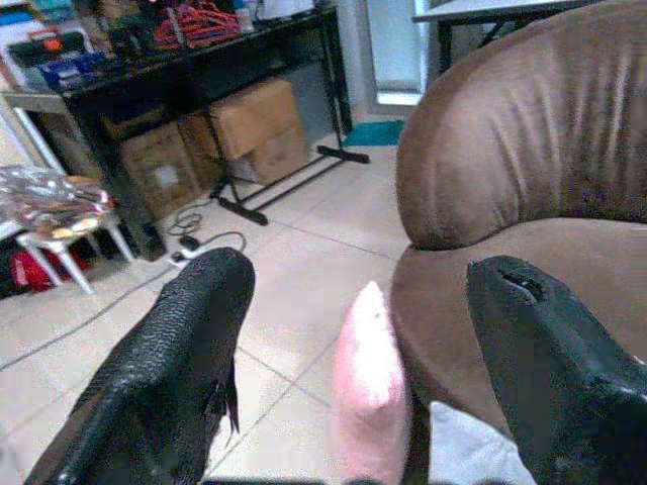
Question: I want the one farther from the camera, the spot at pixel (58,59) or the spot at pixel (477,67).
Answer: The spot at pixel (58,59), I'd say.

Question: What's the distance from my viewpoint to the spot at pixel (558,298)? Report lengths in centimetres.
Answer: Maybe 7.3 centimetres.

Question: What's the camera depth reading for the spot at pixel (570,308)? Report lengths in centimetres.
Answer: The camera is 7.1 centimetres from the spot at pixel (570,308).

Question: What's the distance from my viewpoint to the spot at pixel (532,458)? Report lengths in centimetres.
Answer: Its depth is about 7.7 centimetres.

Question: Quick one: the spot at pixel (179,18) or the spot at pixel (601,184), which is farther out from the camera?
Answer: The spot at pixel (179,18).

